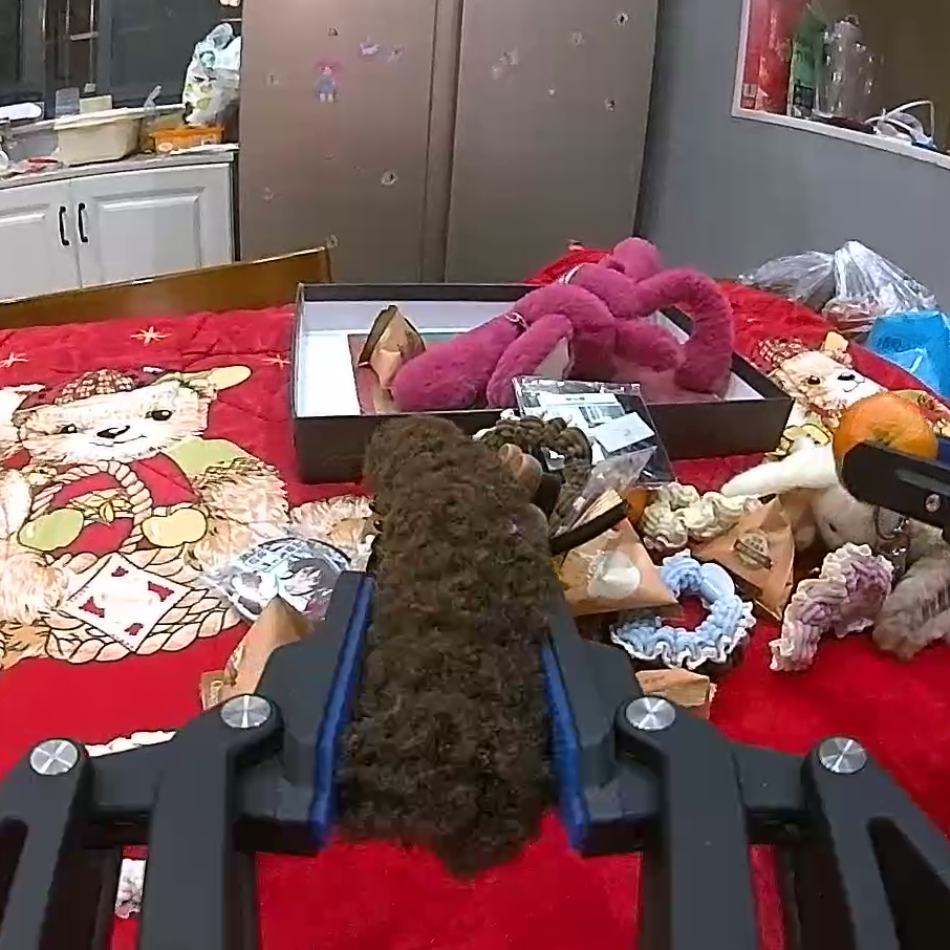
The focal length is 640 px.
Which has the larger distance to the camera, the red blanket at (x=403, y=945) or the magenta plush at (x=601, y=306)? the magenta plush
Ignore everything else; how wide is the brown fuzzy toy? 1.0 inches
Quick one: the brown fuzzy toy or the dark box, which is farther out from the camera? the dark box
